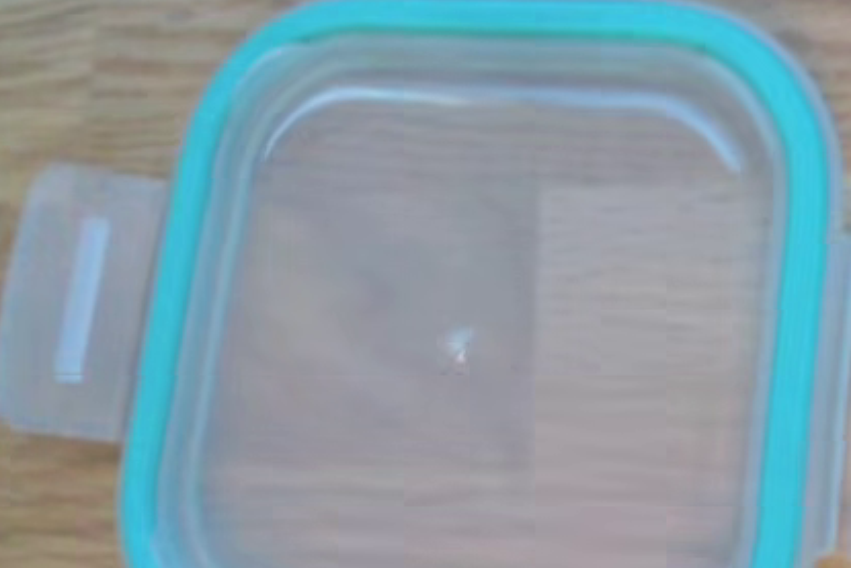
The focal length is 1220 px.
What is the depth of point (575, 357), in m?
0.218
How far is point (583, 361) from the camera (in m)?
0.217
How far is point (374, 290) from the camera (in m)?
0.232
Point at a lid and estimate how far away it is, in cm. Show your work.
Position in the image: (497, 404)
Edge pixels: (180, 165), (843, 452)
Apparent size = sqrt((843 - 180)**2 + (452 - 165)**2) = 722 px
Real size ~ 13.4 cm
Depth = focal length * real size / apparent size = 1220 * 13.4 / 722 = 22.6 cm
